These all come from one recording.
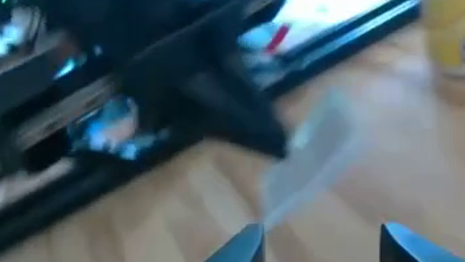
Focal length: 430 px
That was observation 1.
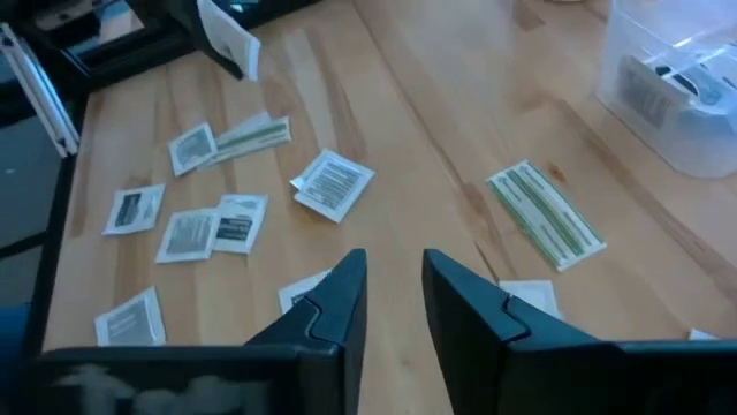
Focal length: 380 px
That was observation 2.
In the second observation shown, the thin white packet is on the left.
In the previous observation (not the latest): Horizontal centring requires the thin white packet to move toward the left.
